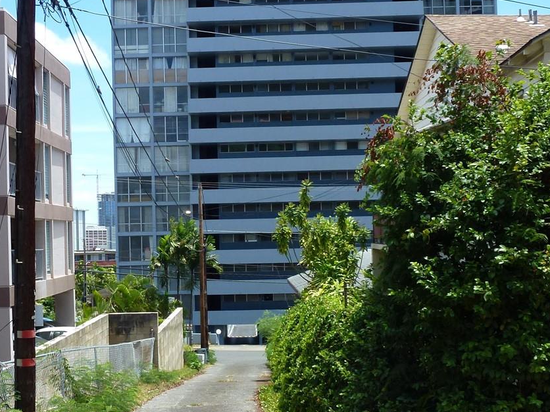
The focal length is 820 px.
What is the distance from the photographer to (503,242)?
8718 millimetres

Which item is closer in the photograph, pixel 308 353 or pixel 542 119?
pixel 542 119

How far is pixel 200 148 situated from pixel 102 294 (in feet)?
109

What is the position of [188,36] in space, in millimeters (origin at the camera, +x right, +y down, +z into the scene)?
(-7494, -14602, 71019)

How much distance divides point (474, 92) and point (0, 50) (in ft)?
49.7

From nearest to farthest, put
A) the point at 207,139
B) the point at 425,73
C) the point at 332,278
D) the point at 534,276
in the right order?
the point at 534,276
the point at 425,73
the point at 332,278
the point at 207,139

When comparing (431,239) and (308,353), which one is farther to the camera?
(308,353)

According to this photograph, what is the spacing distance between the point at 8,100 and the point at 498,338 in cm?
1521

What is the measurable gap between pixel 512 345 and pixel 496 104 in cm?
313

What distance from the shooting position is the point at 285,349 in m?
15.1

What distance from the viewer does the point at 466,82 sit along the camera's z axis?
10.3 m

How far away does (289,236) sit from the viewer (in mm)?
28134

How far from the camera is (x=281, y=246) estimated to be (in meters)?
28.6

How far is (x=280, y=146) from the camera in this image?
69.7m

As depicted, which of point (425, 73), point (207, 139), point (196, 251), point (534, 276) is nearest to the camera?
point (534, 276)

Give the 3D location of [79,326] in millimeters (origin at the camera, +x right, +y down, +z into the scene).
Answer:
(-5910, 3652, 24247)

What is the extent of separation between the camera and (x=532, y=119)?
9.37m

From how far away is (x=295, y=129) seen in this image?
6899 centimetres

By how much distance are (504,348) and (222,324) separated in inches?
2411

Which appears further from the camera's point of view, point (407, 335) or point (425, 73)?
point (425, 73)

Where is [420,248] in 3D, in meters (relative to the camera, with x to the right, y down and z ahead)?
(1.63, 0.48, 9.35)

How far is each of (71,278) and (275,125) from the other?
4184 centimetres

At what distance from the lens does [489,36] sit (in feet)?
57.2
